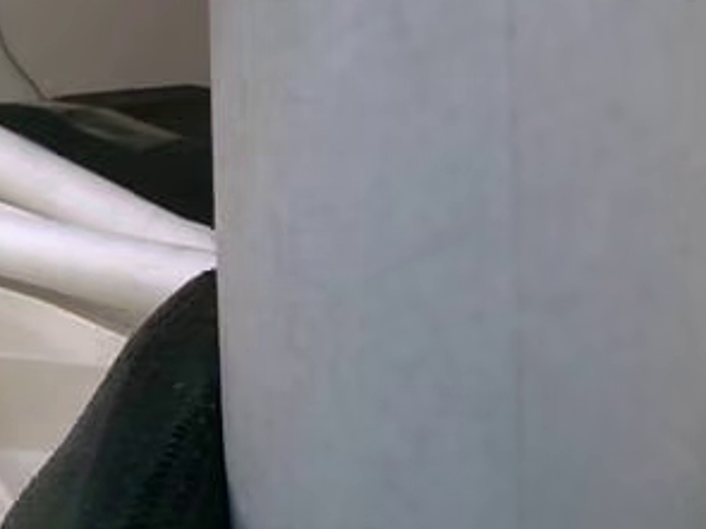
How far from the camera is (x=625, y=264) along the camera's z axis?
60 millimetres

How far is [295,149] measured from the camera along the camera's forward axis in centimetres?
6.3

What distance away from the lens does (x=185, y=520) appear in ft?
0.213

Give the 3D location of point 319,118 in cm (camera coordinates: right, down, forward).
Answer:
(-0.2, -0.9, 6.1)

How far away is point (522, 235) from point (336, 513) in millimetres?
22

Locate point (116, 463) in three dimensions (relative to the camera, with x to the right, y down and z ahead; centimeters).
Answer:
(-1.6, 1.3, 6.7)

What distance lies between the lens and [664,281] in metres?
0.062

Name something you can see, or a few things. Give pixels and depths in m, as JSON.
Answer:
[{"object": "leg", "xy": [470, 197], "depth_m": 0.059}]

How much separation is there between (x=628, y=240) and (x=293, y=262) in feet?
0.069

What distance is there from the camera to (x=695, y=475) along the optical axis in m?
0.064

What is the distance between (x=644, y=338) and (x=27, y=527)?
41 millimetres

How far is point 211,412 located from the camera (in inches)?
2.81

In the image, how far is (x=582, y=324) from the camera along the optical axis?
0.060 m

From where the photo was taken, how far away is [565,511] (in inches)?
2.40
